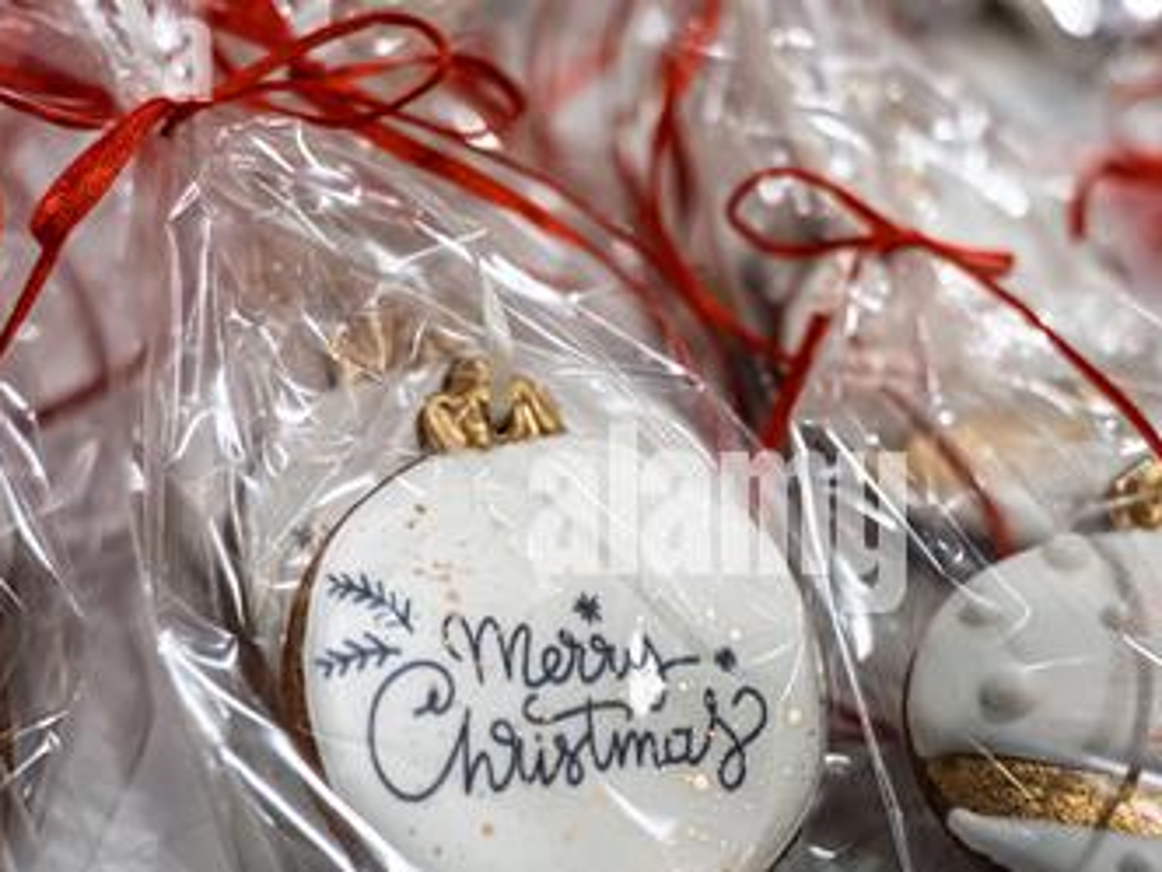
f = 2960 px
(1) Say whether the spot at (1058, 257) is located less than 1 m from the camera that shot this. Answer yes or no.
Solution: yes
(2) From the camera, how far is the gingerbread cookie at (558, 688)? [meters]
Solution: Looks like 0.400 m.
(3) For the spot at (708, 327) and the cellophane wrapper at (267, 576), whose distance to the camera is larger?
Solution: The farther one is the spot at (708, 327).
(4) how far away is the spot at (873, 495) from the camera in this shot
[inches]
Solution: About 17.4 in from the camera.
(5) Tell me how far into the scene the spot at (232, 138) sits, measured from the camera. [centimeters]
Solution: Looks like 43.8 cm.
